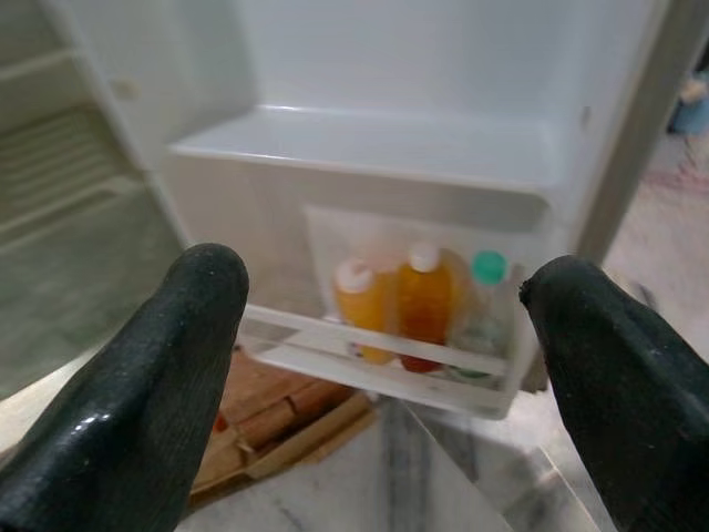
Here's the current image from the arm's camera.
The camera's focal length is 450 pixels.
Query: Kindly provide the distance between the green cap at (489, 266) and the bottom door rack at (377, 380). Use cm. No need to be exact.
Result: Estimated: 21 centimeters.
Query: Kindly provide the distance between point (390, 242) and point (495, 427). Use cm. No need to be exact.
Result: Estimated: 51 centimeters.
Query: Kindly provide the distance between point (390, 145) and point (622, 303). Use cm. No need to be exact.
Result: Estimated: 25 centimeters.
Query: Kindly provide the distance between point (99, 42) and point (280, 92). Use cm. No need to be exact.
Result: Estimated: 13 centimeters.
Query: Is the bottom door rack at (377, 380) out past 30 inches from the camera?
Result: No
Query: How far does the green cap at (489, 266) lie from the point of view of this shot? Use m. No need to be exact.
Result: I'd say 0.38 meters.
